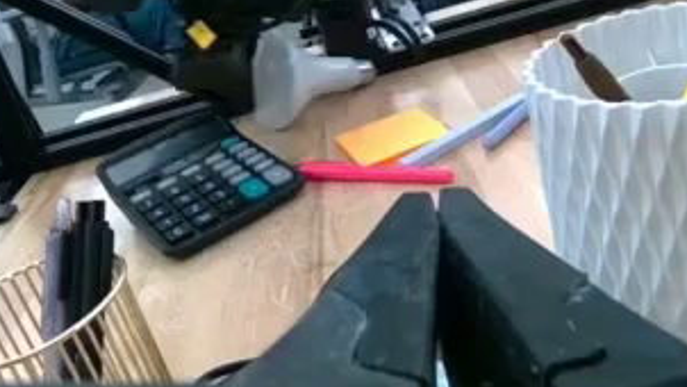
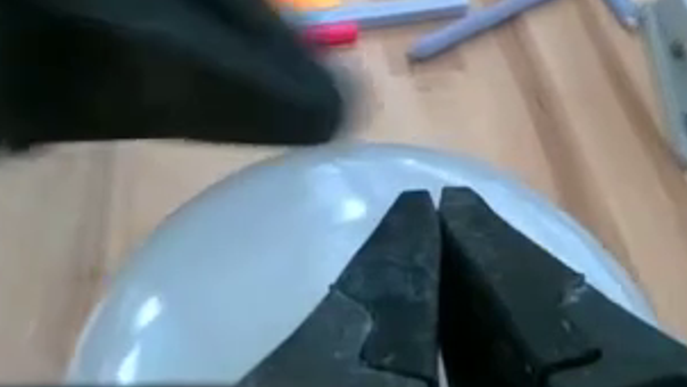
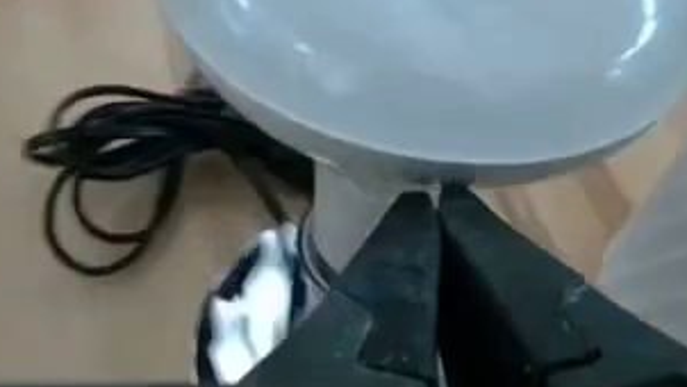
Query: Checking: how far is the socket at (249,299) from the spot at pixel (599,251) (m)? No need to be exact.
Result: approximately 0.14 m
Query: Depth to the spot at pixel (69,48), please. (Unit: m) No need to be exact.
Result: approximately 0.32 m
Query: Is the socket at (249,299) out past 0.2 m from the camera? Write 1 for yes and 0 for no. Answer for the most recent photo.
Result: 1
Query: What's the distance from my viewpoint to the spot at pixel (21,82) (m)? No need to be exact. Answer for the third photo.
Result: approximately 0.30 m
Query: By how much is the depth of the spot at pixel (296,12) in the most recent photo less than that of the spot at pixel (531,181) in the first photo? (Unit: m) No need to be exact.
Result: 0.37 m
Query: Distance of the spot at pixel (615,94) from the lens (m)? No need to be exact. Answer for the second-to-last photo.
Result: approximately 0.32 m
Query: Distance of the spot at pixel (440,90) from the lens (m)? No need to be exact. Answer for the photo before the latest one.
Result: approximately 0.32 m
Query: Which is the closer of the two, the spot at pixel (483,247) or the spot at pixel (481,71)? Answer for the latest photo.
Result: the spot at pixel (483,247)
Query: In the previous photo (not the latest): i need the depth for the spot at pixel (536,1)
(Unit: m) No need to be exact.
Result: approximately 0.35 m
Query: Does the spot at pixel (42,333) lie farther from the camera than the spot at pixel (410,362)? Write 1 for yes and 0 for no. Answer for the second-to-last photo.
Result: 1
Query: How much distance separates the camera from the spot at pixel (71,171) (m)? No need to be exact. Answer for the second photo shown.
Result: approximately 0.29 m
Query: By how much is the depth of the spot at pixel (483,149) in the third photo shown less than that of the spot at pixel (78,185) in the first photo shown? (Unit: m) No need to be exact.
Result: 0.60 m
